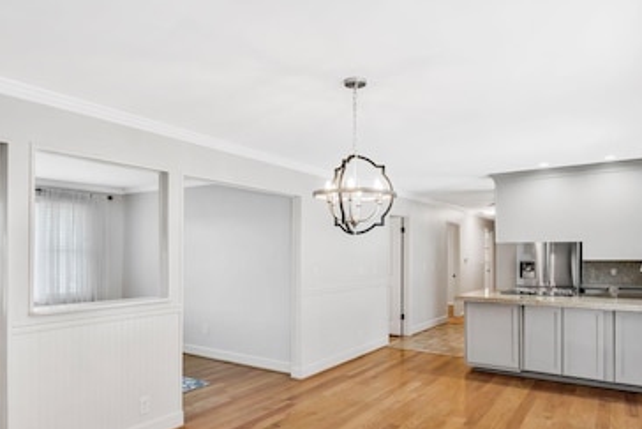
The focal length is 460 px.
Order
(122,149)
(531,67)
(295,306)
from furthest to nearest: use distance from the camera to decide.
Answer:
(295,306)
(122,149)
(531,67)

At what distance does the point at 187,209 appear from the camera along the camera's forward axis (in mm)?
6788

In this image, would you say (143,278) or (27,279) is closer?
(27,279)

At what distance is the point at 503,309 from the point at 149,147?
4301 mm

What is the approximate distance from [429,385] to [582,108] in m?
3.12

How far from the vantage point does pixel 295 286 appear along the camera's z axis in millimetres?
5303

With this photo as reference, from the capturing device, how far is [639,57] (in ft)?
8.89

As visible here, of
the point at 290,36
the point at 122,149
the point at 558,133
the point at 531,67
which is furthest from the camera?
the point at 558,133

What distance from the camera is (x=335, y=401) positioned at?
14.5 feet

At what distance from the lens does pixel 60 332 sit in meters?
3.04

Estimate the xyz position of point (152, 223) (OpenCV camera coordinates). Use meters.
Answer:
(-2.63, 0.18, 7.06)

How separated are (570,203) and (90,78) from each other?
5.45 m

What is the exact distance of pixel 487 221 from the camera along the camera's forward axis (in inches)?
469

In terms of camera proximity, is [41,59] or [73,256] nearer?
[41,59]

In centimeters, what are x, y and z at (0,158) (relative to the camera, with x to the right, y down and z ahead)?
(-205, -34, 293)

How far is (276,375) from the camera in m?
5.41

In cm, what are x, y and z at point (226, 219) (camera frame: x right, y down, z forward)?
(-131, 11, 629)

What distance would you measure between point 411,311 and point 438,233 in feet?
6.17

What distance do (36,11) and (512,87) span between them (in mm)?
2695

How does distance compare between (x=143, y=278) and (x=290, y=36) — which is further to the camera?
(x=143, y=278)

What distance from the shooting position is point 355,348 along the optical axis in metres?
6.32

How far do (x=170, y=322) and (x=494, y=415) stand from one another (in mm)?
3043

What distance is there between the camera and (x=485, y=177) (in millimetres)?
6369
